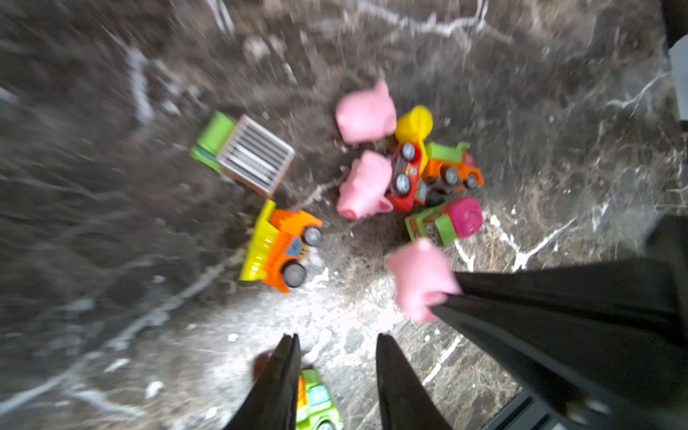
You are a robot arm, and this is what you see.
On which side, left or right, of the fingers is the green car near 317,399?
left
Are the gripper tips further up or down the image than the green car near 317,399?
up
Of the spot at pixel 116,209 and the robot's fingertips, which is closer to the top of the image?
the spot at pixel 116,209
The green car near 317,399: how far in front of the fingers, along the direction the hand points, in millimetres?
17
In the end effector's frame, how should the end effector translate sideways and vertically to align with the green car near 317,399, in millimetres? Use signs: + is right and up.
-12, -70
